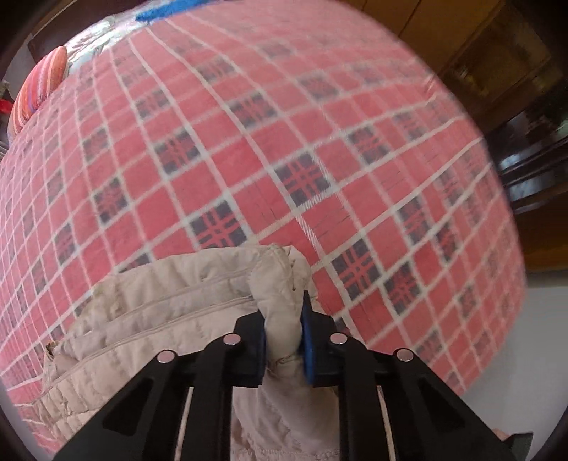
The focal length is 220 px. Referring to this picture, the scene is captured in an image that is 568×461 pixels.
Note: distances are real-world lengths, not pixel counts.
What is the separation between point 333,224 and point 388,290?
3.18 inches

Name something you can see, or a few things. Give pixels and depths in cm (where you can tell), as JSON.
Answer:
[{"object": "bedspread", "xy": [284, 141], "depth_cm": 18.5}, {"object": "blue cloth", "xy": [166, 9]}, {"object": "striped pillow", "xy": [38, 92]}]

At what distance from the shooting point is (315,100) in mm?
195

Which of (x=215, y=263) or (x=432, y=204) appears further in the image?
(x=432, y=204)

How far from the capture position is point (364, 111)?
0.677ft

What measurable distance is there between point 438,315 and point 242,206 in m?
0.233

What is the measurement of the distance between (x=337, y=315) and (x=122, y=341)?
0.182 meters

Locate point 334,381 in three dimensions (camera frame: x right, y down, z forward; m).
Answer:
(0.018, 0.050, 0.064)

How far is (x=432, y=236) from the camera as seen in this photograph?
0.200 m

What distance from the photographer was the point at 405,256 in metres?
0.190

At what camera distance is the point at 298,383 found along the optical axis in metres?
0.084

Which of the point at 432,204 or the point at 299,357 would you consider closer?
the point at 299,357

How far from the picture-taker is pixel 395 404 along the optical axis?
48 mm

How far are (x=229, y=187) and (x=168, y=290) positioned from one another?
0.309ft

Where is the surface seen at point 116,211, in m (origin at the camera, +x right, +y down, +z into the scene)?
(-0.154, -0.027, 0.158)

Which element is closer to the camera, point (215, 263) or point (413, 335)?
point (215, 263)

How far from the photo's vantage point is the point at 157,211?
0.529 ft

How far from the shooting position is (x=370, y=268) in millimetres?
182
